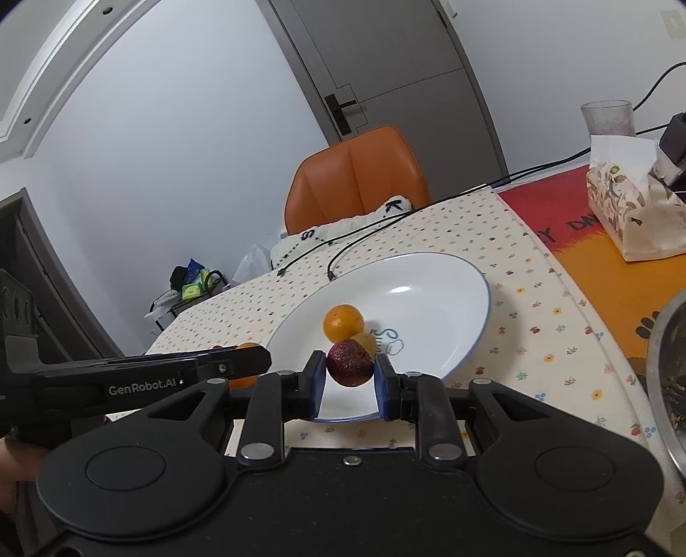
How far away does the spot at pixel column 80, row 306 sit from the point where this was shot?
A) 3827 mm
B) 551 mm
C) 2006 mm
D) 1052 mm
C)
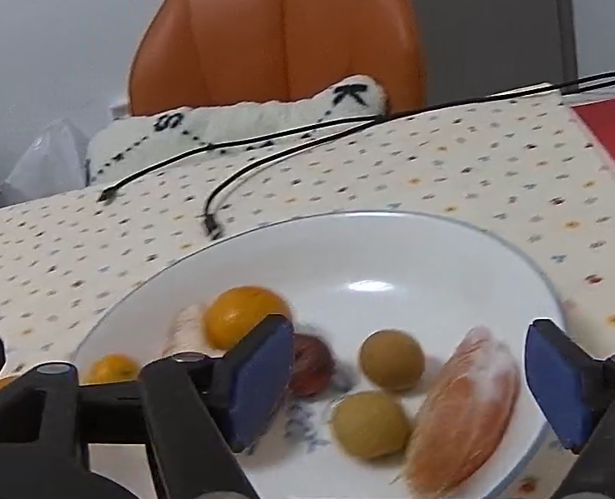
How far away does the spot at pixel column 447, row 226 sit from the point where this was shot?
A) 284 mm
B) 1148 mm
C) 2305 mm
D) 571 mm
A)
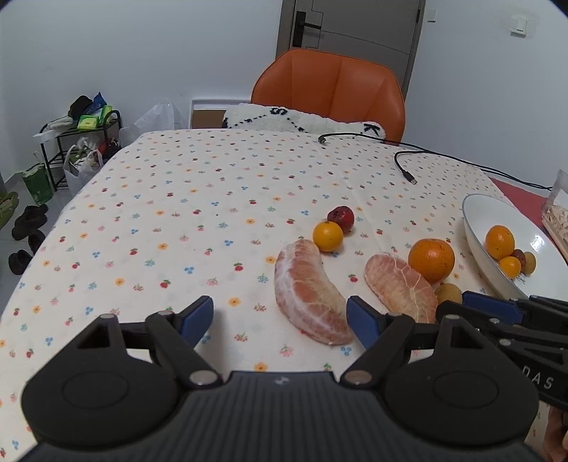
How far away does the spot at pixel column 435, row 72 sit from the point where this was shot?
A) 2104 mm
B) 1113 mm
B)
